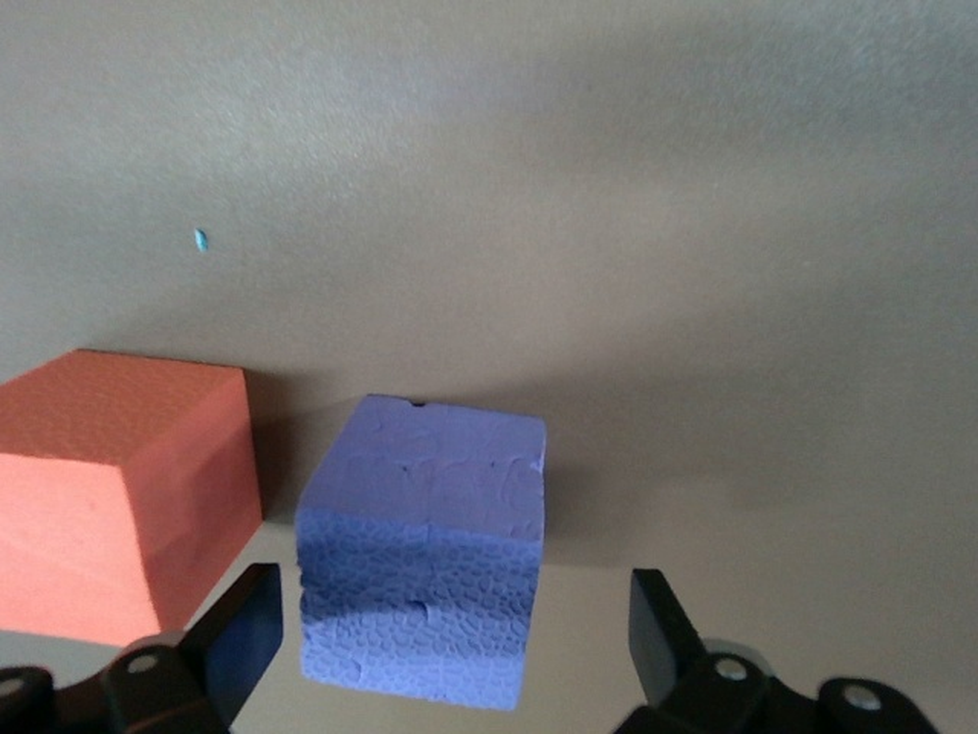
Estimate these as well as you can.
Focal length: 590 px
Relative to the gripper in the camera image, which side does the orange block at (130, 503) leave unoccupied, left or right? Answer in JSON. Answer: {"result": "right"}
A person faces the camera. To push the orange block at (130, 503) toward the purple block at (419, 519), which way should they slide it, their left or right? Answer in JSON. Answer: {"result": "left"}
